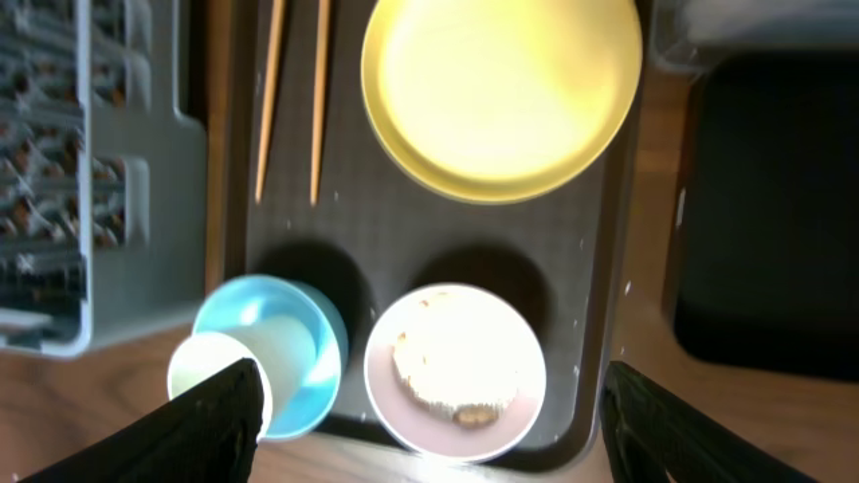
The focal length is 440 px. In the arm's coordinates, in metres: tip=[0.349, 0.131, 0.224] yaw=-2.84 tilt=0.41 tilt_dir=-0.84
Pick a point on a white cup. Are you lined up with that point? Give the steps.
White cup: pixel (273, 341)
Spot straight below the gripper: (483, 269)
Gap right in the image ≈ -0.138 m
Gap up in the image ≈ -0.046 m
Image right, in the arm's axes = (cos(yaw), sin(yaw)) = (cos(-2.84), sin(-2.84)) = (-0.955, -0.297)
Image up, in the arm's axes = (-sin(yaw), cos(yaw)) = (0.297, -0.955)
Move = gap right · image right + gap up · image up = -0.138 · (-0.955, -0.297) + (-0.046) · (0.297, -0.955) = (0.118, 0.085) m
Target = tip + move = (0.349, 0.131) + (0.118, 0.085) = (0.467, 0.216) m
Distance to move = √(0.118² + 0.085²) = 0.145 m
Lined up (within 0.02 m)? 0.145 ≥ 0.02, so no
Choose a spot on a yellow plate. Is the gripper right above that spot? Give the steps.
Yellow plate: pixel (499, 78)
Spot straight below the gripper: (483, 269)
Gap right in the image ≈ 0.010 m
Gap up in the image ≈ 0.136 m
Image right, in the arm's axes = (cos(yaw), sin(yaw)) = (cos(-2.84), sin(-2.84)) = (-0.955, -0.297)
Image up, in the arm's axes = (-sin(yaw), cos(yaw)) = (0.297, -0.955)
Move = gap right · image right + gap up · image up = 0.010 · (-0.955, -0.297) + 0.136 · (0.297, -0.955) = (0.031, -0.133) m
Target = tip + move = (0.349, 0.131) + (0.031, -0.133) = (0.380, -0.002) m
Distance to move = √(0.031² + (-0.133)²) = 0.137 m
Lined up (within 0.02 m)? 0.137 ≥ 0.02, so no
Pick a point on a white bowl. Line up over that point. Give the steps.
White bowl: pixel (431, 435)
Spot straight below the gripper: (483, 269)
Gap right in the image ≈ -0.033 m
Gap up in the image ≈ -0.113 m
Image right, in the arm's axes = (cos(yaw), sin(yaw)) = (cos(-2.84), sin(-2.84)) = (-0.955, -0.297)
Image up, in the arm's axes = (-sin(yaw), cos(yaw)) = (0.297, -0.955)
Move = gap right · image right + gap up · image up = -0.033 · (-0.955, -0.297) + (-0.113) · (0.297, -0.955) = (-0.002, 0.118) m
Target = tip + move = (0.349, 0.131) + (-0.002, 0.118) = (0.347, 0.249) m
Distance to move = √((-0.002)² + 0.118²) = 0.118 m
Lined up before moving (within 0.02 m)? 0.118 ≥ 0.02, so no
